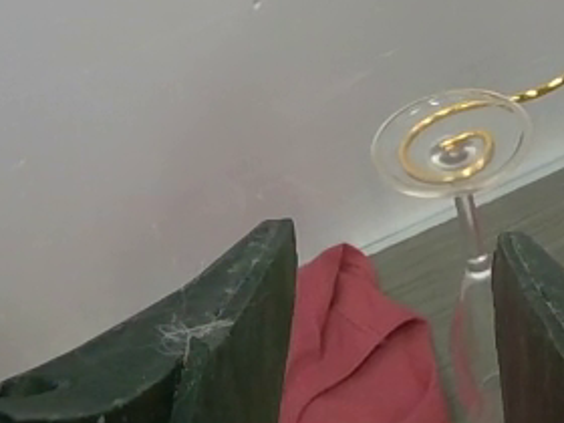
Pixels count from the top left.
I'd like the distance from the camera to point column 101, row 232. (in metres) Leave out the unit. 0.626
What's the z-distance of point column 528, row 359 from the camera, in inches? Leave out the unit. 4.1
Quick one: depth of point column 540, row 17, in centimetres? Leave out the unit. 59.9
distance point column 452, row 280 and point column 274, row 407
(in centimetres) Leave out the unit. 50.0
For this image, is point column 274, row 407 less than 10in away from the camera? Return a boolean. true
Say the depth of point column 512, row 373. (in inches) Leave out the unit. 4.7
